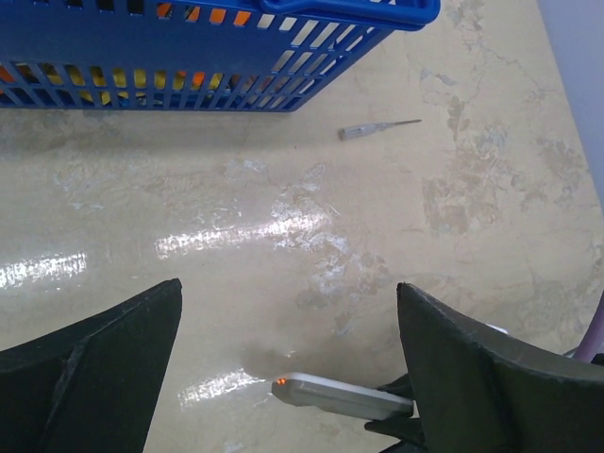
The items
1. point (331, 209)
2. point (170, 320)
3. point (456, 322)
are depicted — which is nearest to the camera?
point (456, 322)

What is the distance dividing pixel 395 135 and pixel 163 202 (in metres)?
0.308

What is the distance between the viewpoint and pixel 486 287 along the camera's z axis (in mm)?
510

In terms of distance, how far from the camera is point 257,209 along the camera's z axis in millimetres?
401

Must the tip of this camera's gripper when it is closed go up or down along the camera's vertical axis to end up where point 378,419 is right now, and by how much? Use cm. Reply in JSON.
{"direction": "down", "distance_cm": 14.9}

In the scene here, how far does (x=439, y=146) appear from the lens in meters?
0.520

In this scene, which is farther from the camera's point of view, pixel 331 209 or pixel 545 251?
pixel 545 251

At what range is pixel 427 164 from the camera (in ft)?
1.659

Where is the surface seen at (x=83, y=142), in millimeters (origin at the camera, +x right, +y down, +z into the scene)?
(-213, -83, 346)

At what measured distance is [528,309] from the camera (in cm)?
53.5

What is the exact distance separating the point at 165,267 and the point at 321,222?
0.576 ft

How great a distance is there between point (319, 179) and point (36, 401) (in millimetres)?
386

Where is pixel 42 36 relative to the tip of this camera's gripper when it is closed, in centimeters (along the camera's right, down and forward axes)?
(-16.0, -14.7, 8.3)

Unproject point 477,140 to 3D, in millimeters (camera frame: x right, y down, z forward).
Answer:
(255, -135, 552)

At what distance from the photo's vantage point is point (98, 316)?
102 mm

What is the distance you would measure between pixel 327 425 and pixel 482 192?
0.383 meters

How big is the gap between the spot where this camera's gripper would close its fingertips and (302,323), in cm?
26.2

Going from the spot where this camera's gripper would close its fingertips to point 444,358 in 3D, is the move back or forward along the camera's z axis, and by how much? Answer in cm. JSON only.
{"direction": "back", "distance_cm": 5.0}

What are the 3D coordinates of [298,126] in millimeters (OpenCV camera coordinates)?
(-11, -122, 438)

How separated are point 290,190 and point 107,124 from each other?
196mm

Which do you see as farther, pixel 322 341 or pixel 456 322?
pixel 322 341

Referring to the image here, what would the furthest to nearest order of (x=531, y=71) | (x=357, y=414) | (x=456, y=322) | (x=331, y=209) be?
(x=531, y=71)
(x=331, y=209)
(x=357, y=414)
(x=456, y=322)

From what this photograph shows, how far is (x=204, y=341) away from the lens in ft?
1.173

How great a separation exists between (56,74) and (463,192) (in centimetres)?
48.7

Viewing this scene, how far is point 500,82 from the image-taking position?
597mm

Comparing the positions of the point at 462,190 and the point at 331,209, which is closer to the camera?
the point at 331,209

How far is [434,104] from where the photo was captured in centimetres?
53.1
